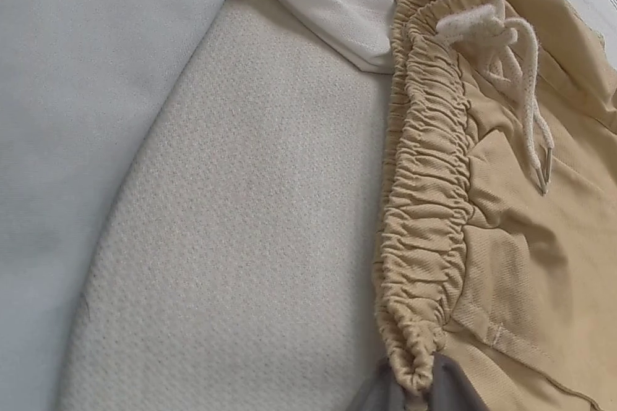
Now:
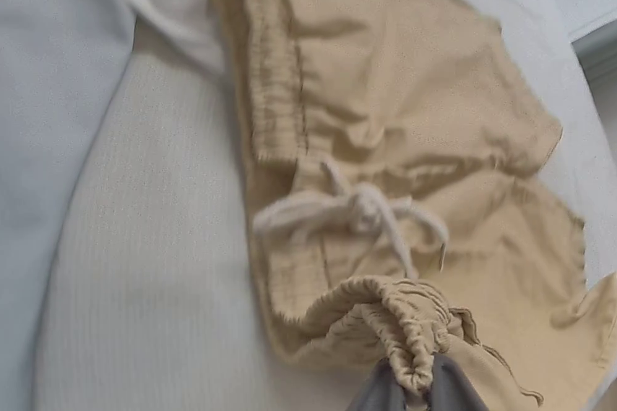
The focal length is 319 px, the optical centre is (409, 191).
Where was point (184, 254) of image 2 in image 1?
[305, 308]
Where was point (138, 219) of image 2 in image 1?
[228, 249]
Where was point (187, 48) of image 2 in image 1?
[304, 5]
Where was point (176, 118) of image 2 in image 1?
[288, 95]
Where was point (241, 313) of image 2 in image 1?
hidden
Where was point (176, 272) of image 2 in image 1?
[292, 340]
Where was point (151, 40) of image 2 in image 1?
out of view
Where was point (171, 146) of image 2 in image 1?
[282, 134]
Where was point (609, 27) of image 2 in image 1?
out of view
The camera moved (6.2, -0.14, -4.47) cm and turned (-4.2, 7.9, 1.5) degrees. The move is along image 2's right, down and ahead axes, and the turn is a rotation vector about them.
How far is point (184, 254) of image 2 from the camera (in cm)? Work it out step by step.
In image 1: (305, 308)
Lens distortion: too large to triangulate
Depth by eye ≈ 12.3 cm
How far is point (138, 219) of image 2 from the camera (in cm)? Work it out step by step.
In image 1: (228, 249)
Lens distortion: too large to triangulate
Depth by eye ≈ 11.3 cm
